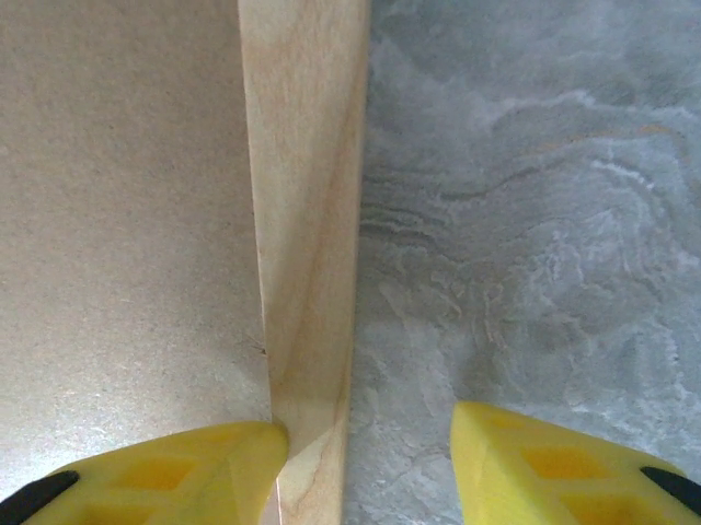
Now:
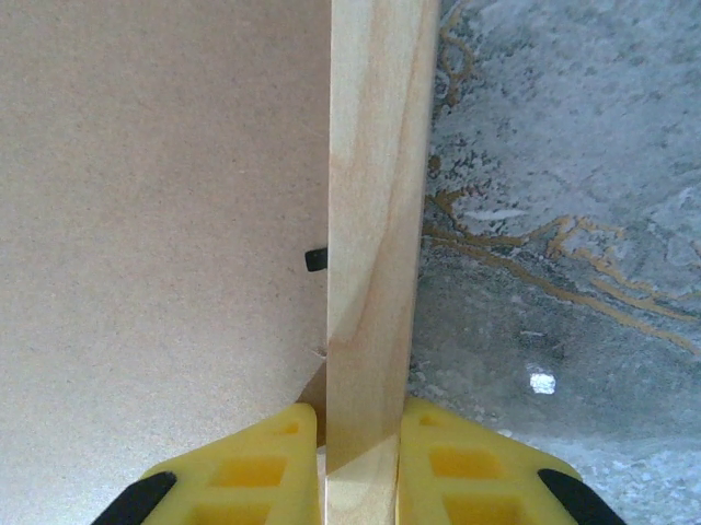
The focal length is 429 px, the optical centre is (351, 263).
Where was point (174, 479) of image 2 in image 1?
on the gripper
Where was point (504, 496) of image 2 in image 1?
on the gripper
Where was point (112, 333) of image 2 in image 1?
out of view
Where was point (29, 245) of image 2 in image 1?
out of view
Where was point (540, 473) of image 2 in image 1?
on the gripper
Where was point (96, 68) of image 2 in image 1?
out of view
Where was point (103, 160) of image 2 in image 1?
out of view
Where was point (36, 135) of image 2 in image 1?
out of view
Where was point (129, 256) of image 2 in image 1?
out of view
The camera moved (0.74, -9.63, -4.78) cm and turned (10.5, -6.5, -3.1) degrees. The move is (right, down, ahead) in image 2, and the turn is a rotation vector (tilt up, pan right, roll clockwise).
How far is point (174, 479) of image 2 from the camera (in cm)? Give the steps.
In image 1: it moves with the camera, so can't triangulate
Estimated depth ≈ 6.2 cm
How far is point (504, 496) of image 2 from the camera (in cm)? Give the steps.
In image 1: it moves with the camera, so can't triangulate
Estimated depth ≈ 5.8 cm
